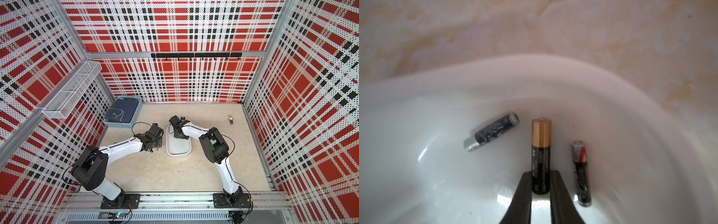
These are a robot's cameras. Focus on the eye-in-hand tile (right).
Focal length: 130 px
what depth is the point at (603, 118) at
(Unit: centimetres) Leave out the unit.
9.5
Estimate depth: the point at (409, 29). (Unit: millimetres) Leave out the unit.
101
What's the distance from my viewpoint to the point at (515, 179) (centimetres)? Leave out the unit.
10.0
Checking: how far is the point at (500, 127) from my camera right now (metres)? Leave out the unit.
0.090
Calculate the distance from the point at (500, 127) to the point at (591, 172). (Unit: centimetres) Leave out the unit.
7.7
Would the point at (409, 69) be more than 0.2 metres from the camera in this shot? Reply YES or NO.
NO
